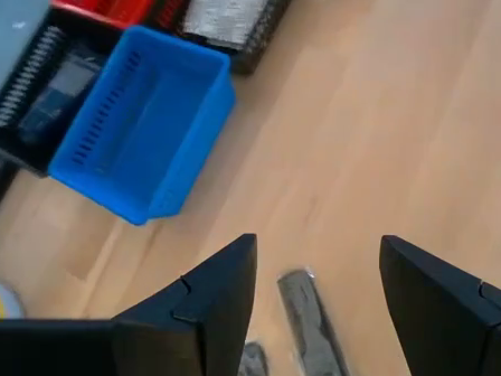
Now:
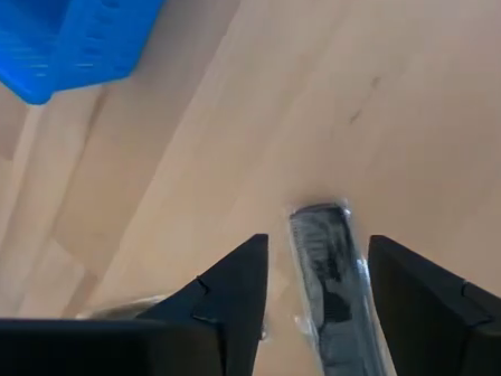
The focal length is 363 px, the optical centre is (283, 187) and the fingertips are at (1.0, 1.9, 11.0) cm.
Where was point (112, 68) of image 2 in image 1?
[171, 208]
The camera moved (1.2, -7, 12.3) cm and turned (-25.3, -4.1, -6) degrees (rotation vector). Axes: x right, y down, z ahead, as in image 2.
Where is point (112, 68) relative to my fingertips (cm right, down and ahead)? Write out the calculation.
Same point in image 1: (171, 208)
Lens distortion: small
Without the rotation = (171, 208) rotated by (25.3, 4.1, 6) degrees = (198, 30)
Disparity in x = 198 − 112 = 86 px
Pixels from centre = 198 − 283 = -85 px
Depth = (focal length × move right − pixels from centre × move ahead) / disparity = (363 × 1.2 − (-85) × 12.3) / 86 = (435.6 − (-1045.5)) / 86 = 1481.1 / 86 = 17.2 cm
Right of the camera = (x − centre x) × depth / focal length = (112 − 283) × 17.2 / 363 = -8.1 cm
Down from the camera = (y − centre y) × depth / focal length = (68 − 187) × 17.2 / 363 = -5.6 cm
Offset = (right, down, depth) − fingertips = (-8.1, -5.6, 17.2) − (1.0, 1.9, 11.0) = (-9.1, -7.5, 6.2) cm
Between the fingers? no
